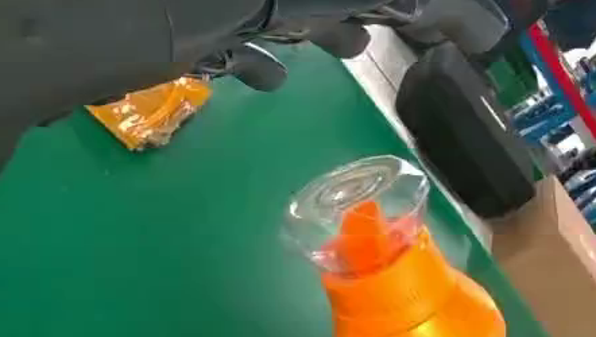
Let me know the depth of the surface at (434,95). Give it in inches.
About 33.3 inches.
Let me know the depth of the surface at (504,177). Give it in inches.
About 33.7 inches.
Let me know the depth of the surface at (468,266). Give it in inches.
About 30.3 inches.
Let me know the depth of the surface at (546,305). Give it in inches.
About 32.5 inches.
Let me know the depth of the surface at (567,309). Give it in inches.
About 32.1 inches.
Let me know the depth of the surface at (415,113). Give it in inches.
About 34.0 inches.
